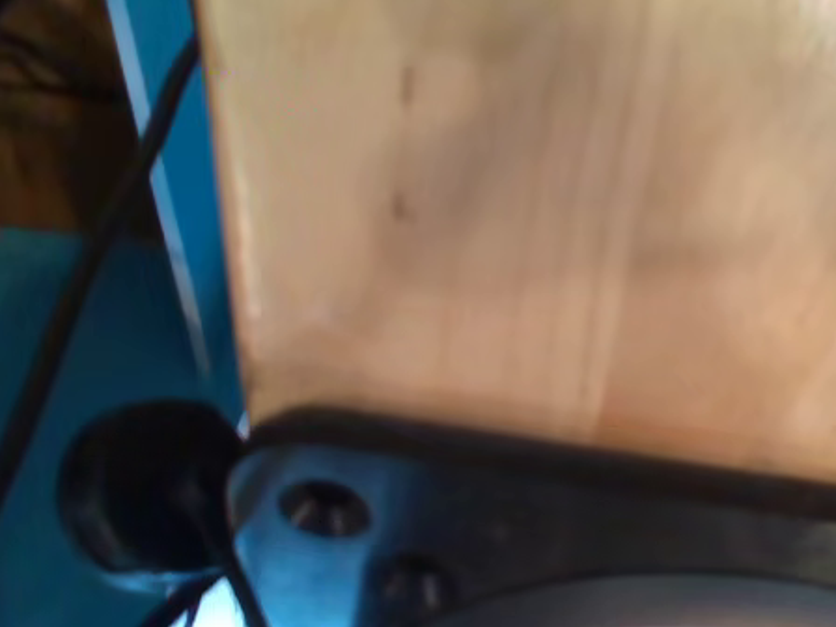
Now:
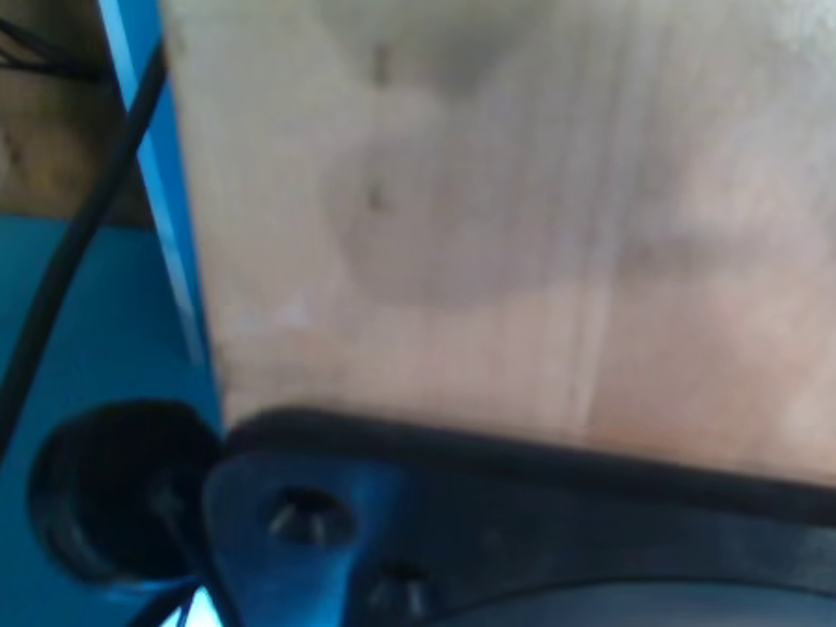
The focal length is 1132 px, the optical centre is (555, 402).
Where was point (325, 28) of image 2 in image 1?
[354, 42]
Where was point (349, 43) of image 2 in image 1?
[376, 56]
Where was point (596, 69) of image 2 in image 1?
[609, 81]
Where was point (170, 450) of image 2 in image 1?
[195, 447]
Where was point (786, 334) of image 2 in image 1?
[789, 335]
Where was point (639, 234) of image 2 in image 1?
[649, 238]
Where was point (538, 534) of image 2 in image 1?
[550, 529]
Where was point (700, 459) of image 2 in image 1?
[707, 457]
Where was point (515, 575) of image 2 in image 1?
[528, 569]
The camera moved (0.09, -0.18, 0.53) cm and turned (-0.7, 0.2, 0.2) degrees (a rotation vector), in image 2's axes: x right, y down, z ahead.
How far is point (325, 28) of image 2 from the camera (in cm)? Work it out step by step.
Match in image 1: (354, 42)
Lens distortion: small
Without the rotation = (354, 42) rotated by (0.7, -0.2, -0.2) degrees = (348, 27)
Shift in x = 348 − 325 = 23 px
Pixels from centre = 348 − 555 = -207 px
Depth = (focal length × move right − pixels from centre × move ahead) ÷ shift = (1132 × 0.09 − (-207) × 0.53) ÷ 23 = (101.88 − (-109.71)) ÷ 23 = 211.59 ÷ 23 = 9.2 cm
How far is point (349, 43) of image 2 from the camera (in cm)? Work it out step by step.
Match in image 1: (376, 56)
Lens distortion: small
Without the rotation = (376, 56) rotated by (0.7, -0.2, -0.2) degrees = (370, 41)
Shift in x = 370 − 349 = 21 px
Pixels from centre = 370 − 555 = -185 px
Depth = (focal length × move right − pixels from centre × move ahead) ÷ shift = (1132 × 0.09 − (-185) × 0.53) ÷ 21 = (101.88 − (-98.05)) ÷ 21 = 199.93 ÷ 21 = 9.5 cm
